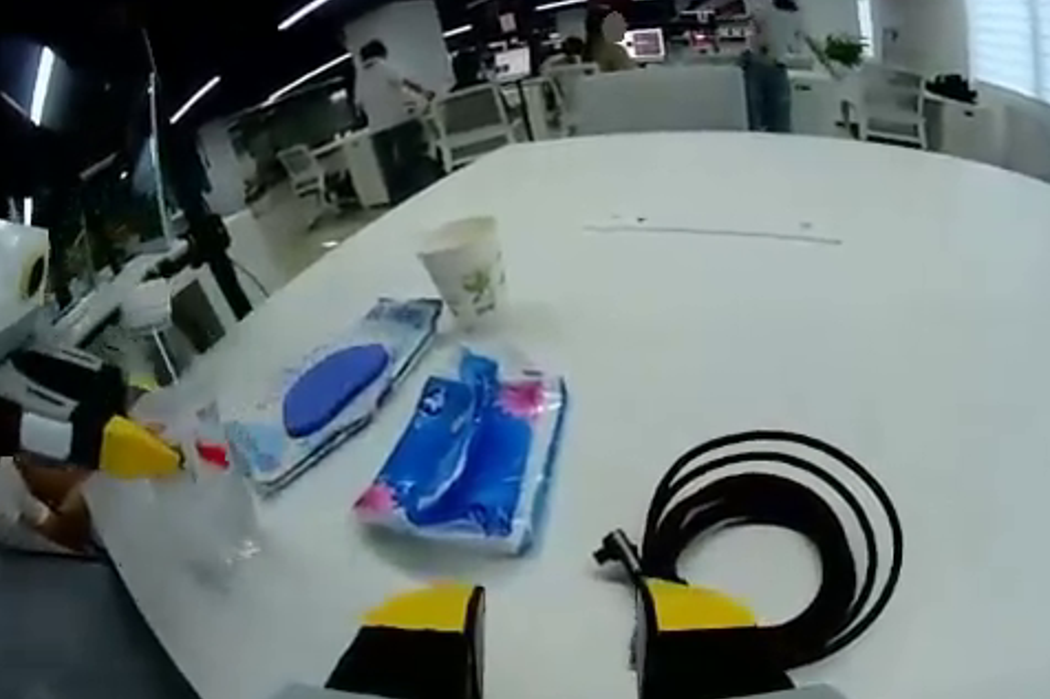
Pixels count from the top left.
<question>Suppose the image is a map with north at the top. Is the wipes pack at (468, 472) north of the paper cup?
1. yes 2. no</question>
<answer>2. no</answer>
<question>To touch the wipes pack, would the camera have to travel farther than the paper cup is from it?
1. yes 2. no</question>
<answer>2. no</answer>
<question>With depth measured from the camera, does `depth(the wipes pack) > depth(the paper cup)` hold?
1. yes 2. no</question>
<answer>2. no</answer>
